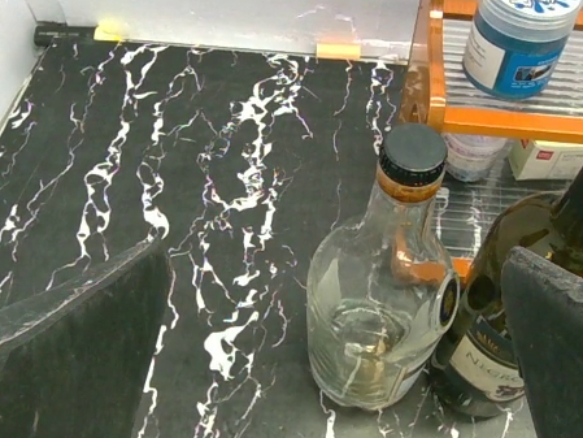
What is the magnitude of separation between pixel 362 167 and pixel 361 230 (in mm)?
267

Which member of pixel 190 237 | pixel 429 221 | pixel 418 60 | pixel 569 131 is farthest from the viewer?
pixel 190 237

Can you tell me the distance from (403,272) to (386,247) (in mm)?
18

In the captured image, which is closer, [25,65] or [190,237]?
[190,237]

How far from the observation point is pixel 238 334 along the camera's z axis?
0.456 metres

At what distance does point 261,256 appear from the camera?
49.3cm

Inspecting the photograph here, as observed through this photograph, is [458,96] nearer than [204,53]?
Yes

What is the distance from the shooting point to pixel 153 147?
562mm

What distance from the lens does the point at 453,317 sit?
0.337 metres

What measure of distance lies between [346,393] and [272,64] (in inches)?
14.92

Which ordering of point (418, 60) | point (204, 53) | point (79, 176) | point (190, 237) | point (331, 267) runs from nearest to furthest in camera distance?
1. point (331, 267)
2. point (418, 60)
3. point (190, 237)
4. point (79, 176)
5. point (204, 53)

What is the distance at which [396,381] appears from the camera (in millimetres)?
362

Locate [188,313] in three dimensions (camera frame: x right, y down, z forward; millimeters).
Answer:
(-82, 76, 467)

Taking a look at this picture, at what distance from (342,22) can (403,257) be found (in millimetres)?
420

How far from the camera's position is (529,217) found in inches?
10.46

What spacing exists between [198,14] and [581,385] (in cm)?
61.9

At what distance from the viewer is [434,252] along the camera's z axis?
0.950 ft

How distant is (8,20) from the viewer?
0.628 m

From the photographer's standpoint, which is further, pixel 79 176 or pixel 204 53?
pixel 204 53

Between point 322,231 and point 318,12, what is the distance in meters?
0.266

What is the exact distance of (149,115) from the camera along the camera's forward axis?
58.6cm

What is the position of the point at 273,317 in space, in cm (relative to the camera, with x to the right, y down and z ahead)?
(-1.4, 8.0, 46.3)

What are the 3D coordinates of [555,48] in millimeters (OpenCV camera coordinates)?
(172, -111, 348)
